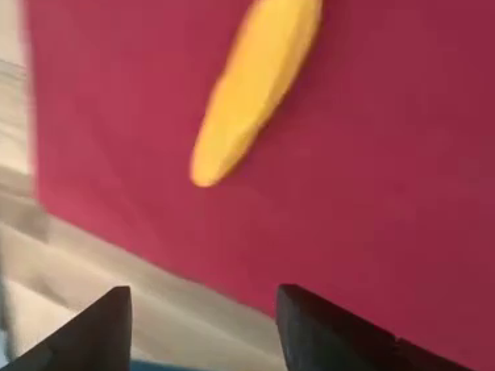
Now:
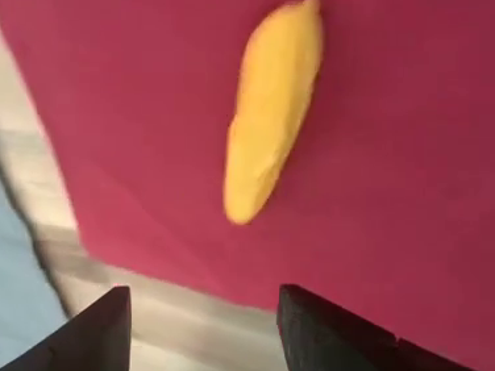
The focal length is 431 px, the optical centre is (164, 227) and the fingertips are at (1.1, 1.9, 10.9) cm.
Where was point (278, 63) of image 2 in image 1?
[278, 32]
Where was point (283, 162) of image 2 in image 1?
[258, 132]
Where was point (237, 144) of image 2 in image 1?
[218, 104]
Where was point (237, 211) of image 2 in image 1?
[202, 173]
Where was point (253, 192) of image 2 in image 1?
[221, 156]
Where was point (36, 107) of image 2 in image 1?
[24, 33]
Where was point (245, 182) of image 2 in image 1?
[216, 145]
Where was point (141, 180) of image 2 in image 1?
[113, 130]
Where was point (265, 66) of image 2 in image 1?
[262, 32]
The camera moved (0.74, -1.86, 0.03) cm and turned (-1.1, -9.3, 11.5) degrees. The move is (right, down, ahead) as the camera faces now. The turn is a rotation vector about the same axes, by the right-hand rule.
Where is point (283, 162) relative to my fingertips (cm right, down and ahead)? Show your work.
Same point in image 1: (258, 132)
Lens distortion: small
Corrected for the turn = (258, 132) rotated by (1.1, 9.3, -11.5) degrees = (312, 94)
Disparity in y = 94 - 162 = -68 px
Pixels from centre = 94 - 227 = -133 px
Depth = (focal length * move down - pixels from centre * move ahead) / disparity = (431 * (-1.86) - (-133) * 0.03) / (-68) = (-801.66 - (-3.99)) / (-68) = -797.67 / (-68) = 11.7 cm
Right of the camera = (x - centre x) * depth / focal length = (283 - 164) * 11.7 / 431 = 3.2 cm
Down from the camera = (y - centre y) * depth / focal length = (162 - 227) * 11.7 / 431 = -1.8 cm
Offset = (right, down, depth) - fingertips = (3.2, -1.8, 11.7) - (1.1, 1.9, 10.9) = (2.1, -3.7, 0.8) cm
If I closed now, would that point be between the fingertips? no
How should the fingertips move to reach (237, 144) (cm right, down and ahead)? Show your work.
Same point in image 1: (218, 104)
Lens distortion: small
Corrected for the turn = (218, 104) rotated by (1.1, 9.3, -11.5) degrees = (263, 75)
Disparity in y = 75 - 144 = -69 px
Pixels from centre = 75 - 227 = -152 px
Depth = (focal length * move down - pixels from centre * move ahead) / disparity = (431 * (-1.86) - (-152) * 0.03) / (-69) = (-801.66 - (-4.56)) / (-69) = -797.1 / (-69) = 11.6 cm
Right of the camera = (x - centre x) * depth / focal length = (237 - 164) * 11.6 / 431 = 2.0 cm
Down from the camera = (y - centre y) * depth / focal length = (144 - 227) * 11.6 / 431 = -2.2 cm
Offset = (right, down, depth) - fingertips = (2.0, -2.2, 11.6) - (1.1, 1.9, 10.9) = (0.9, -4.1, 0.7) cm
If I closed now, would that point be between the fingertips? no
